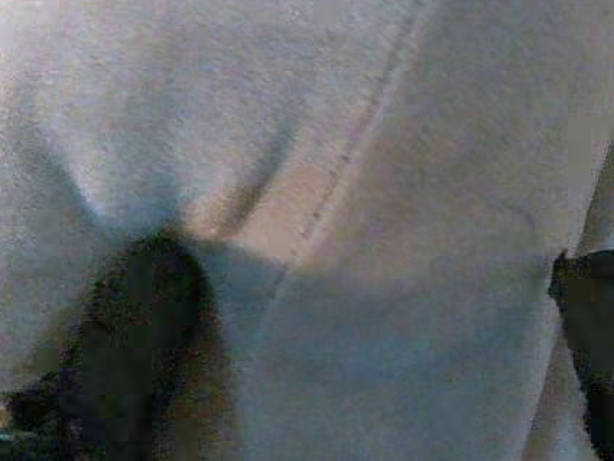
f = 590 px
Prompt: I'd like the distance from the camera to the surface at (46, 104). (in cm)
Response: 9.5

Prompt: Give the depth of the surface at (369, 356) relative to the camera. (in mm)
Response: 94

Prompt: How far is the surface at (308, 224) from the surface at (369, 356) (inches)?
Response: 0.9

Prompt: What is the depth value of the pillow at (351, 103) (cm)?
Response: 8.5

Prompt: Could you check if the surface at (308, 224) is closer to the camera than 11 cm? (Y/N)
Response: Y

